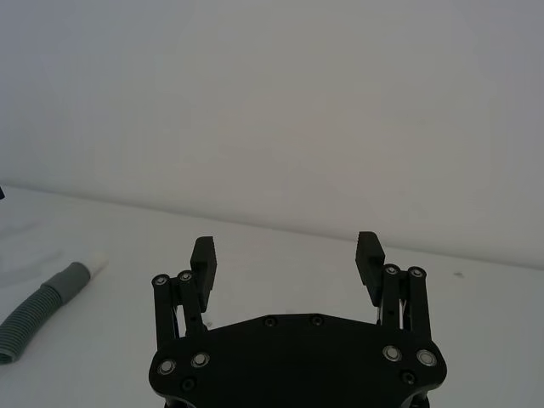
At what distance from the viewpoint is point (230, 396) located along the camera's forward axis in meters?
0.09

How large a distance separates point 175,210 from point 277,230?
0.501 feet

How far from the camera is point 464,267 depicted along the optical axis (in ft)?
1.35

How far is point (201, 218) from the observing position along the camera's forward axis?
18.54 inches

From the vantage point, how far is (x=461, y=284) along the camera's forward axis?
38.6cm

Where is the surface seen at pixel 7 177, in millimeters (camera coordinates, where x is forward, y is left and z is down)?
(520, 419, -42)

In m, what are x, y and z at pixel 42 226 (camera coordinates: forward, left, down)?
(0.437, 0.306, 0.030)

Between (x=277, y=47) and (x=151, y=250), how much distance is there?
0.28 meters

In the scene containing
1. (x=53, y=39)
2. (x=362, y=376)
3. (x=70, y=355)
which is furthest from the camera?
(x=53, y=39)

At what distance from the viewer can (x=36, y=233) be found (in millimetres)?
426

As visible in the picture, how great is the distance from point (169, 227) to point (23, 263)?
0.554 feet

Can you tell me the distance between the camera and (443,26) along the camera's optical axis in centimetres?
29.6

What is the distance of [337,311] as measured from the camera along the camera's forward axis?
13.79 inches

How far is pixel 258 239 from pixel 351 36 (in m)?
0.26

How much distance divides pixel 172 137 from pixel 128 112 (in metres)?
0.06

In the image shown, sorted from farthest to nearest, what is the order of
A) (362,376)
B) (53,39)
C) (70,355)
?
(53,39), (70,355), (362,376)

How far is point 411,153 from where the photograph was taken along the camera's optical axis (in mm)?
363

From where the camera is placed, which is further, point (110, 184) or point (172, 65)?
point (110, 184)

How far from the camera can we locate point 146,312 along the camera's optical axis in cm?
33.7

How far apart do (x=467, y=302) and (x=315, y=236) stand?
190mm

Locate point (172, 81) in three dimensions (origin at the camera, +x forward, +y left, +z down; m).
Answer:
(0.382, 0.116, -0.141)

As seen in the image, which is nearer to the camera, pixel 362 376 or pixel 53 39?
pixel 362 376
